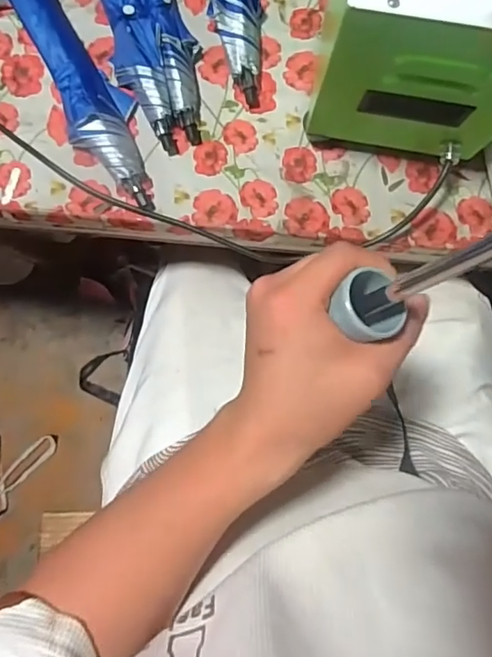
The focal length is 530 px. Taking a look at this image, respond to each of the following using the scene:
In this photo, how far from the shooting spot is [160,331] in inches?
25.96

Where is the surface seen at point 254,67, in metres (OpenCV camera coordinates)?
(0.010, -0.289, 0.533)

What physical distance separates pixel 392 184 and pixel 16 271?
984mm

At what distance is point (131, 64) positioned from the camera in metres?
0.512

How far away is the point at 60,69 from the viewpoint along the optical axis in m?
0.513

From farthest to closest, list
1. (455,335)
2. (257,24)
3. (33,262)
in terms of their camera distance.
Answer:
1. (33,262)
2. (455,335)
3. (257,24)

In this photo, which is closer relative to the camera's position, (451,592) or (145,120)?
(451,592)

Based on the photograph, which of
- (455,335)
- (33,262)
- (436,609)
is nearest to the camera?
(436,609)

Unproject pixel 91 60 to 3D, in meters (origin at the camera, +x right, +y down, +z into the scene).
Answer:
(-0.176, -0.306, 0.544)

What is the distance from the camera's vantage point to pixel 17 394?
125.4 centimetres

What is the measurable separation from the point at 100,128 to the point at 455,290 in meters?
0.466

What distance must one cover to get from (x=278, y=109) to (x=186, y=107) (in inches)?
4.13

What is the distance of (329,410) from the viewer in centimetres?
28.7

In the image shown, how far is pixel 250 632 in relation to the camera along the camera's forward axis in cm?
31.1

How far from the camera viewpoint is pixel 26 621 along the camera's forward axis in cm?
32.5

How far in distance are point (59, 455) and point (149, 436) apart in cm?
78.4

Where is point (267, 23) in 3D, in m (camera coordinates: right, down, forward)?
(0.026, -0.356, 0.555)

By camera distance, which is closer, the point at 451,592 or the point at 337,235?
the point at 451,592

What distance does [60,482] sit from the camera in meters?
1.246

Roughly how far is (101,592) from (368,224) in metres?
0.400

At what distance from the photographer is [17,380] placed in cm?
125.7

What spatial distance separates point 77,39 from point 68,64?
0.179 feet

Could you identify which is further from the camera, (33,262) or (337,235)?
(33,262)
